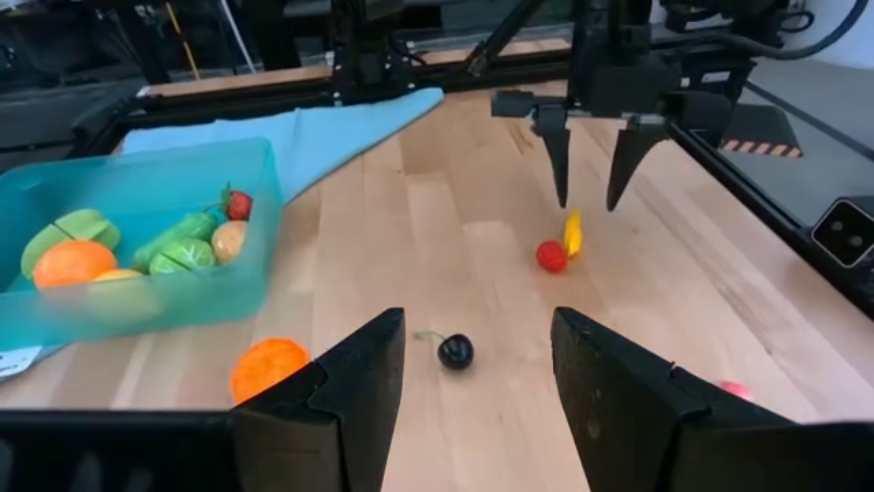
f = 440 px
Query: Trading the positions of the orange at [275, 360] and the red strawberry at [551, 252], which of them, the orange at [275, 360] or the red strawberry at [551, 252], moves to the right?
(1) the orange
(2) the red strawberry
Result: (1) the orange
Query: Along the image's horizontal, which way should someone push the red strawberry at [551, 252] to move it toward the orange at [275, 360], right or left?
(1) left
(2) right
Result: (1) left
